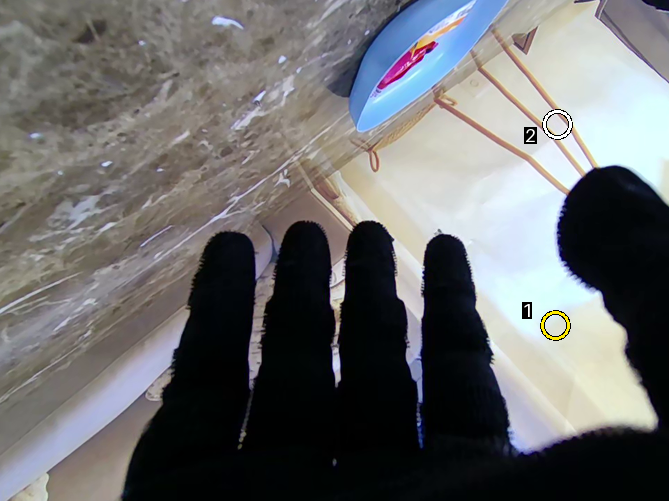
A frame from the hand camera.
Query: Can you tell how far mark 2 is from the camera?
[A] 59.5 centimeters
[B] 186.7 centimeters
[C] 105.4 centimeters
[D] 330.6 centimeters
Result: [A] 59.5 centimeters
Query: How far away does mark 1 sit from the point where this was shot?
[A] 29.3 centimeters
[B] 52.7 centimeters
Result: [B] 52.7 centimeters
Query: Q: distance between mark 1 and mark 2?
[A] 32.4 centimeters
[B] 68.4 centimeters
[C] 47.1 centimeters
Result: [A] 32.4 centimeters
